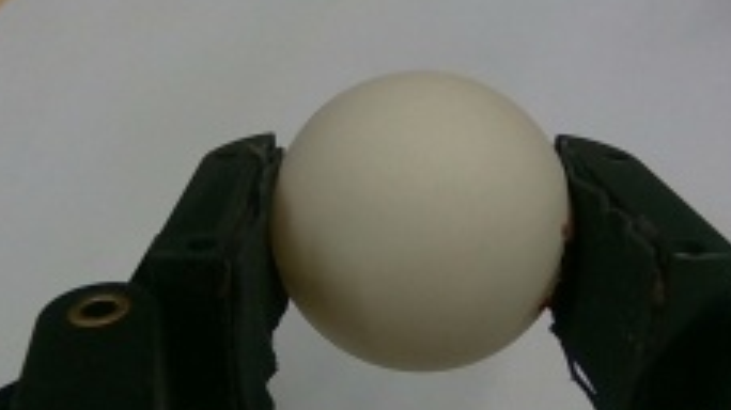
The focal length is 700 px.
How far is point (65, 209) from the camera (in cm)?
27.8
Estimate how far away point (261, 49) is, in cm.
31.6
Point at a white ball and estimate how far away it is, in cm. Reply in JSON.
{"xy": [418, 229], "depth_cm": 8.1}
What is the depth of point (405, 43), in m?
0.31
